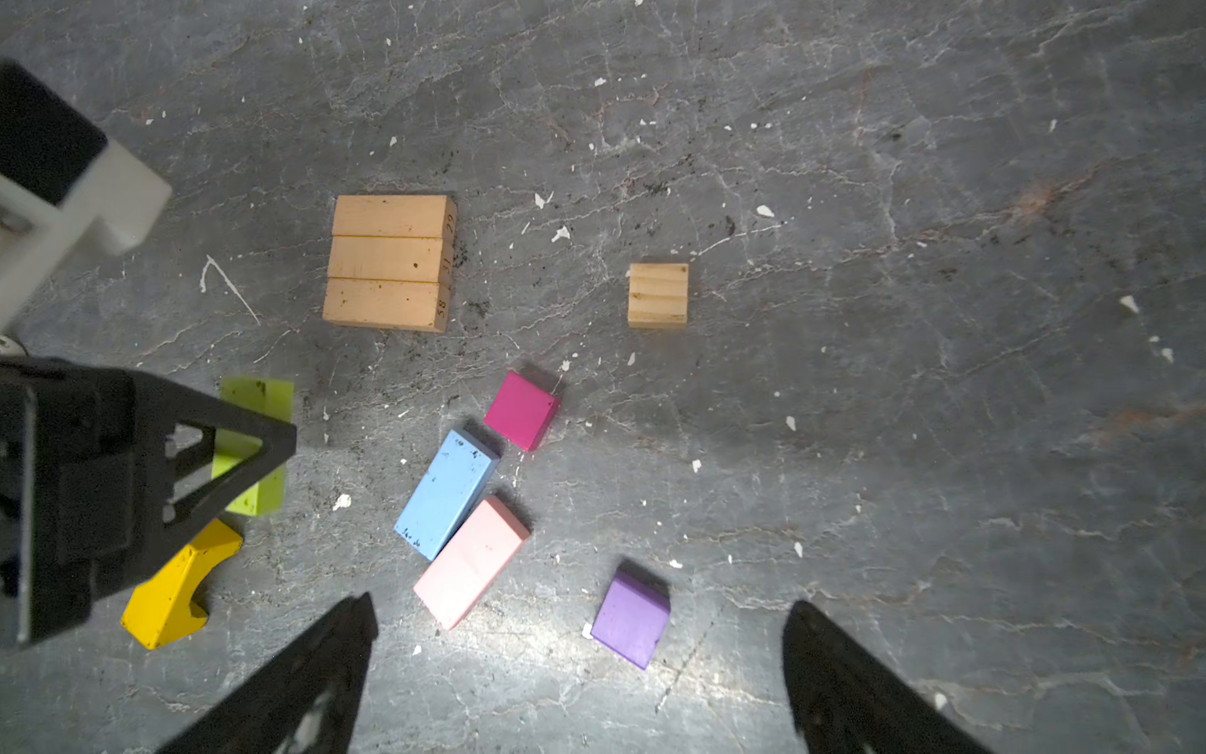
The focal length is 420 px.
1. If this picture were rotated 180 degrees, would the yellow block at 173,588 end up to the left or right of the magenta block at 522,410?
Right.
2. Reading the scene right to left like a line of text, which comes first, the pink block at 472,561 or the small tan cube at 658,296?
The small tan cube.
